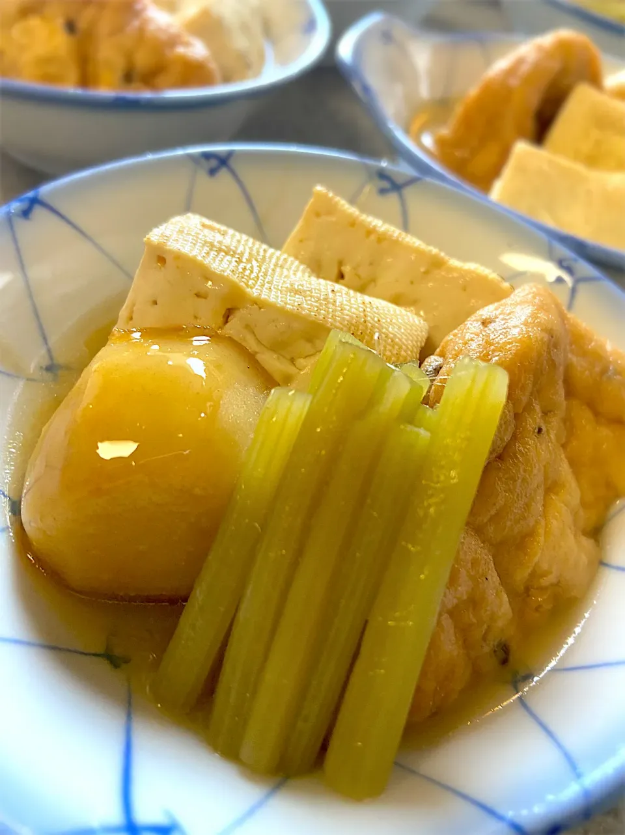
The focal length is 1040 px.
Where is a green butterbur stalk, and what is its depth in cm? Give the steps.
Pixel: (415, 583)
Opposite edges: (347, 793), (485, 366)
Span in pixels = √((485 − 347)² + (793 − 366)²) = 449 px
True span ≈ 5.6 cm
Depth = focal length × true span ÷ span in pixels = 1040 × 5.6 ÷ 449 = 13.0 cm
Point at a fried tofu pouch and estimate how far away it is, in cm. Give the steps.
Pixel: (515, 103)
Opposite edges: (448, 166), (586, 38)
Span in pixels = √((586 − 448)² + (166 − 38)²) = 188 px
True span ≈ 4.4 cm
Depth = focal length × true span ÷ span in pixels = 1040 × 4.4 ÷ 188 = 24.3 cm
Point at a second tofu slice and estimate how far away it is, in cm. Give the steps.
Pixel: (257, 300)
Opposite edges: (139, 265), (420, 345)
Span in pixels = √((420 − 139)² + (345 − 265)²) = 292 px
True span ≈ 4.3 cm
Depth = focal length × true span ÷ span in pixels = 1040 × 4.3 ÷ 292 = 15.3 cm
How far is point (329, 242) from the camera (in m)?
0.174
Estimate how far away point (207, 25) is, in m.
0.240
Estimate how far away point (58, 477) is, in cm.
13.8
